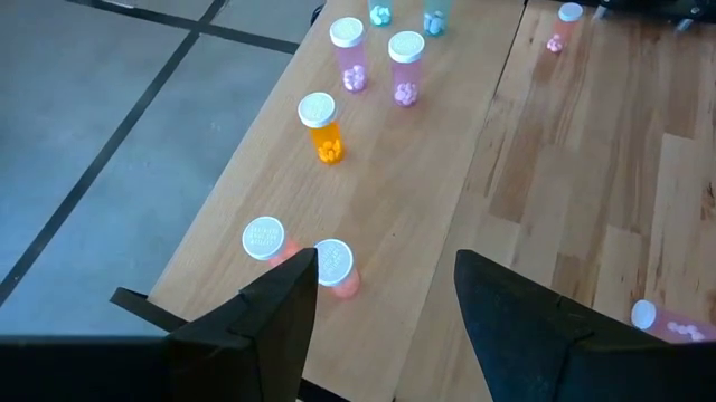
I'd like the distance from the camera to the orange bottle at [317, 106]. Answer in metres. 0.253 m
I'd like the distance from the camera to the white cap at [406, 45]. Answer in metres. 0.266 m
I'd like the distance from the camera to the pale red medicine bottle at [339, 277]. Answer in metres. 0.203 m
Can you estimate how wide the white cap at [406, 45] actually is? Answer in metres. 0.025 m
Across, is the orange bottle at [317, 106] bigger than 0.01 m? yes
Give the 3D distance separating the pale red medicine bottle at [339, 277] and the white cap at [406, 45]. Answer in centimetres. 17.6 cm
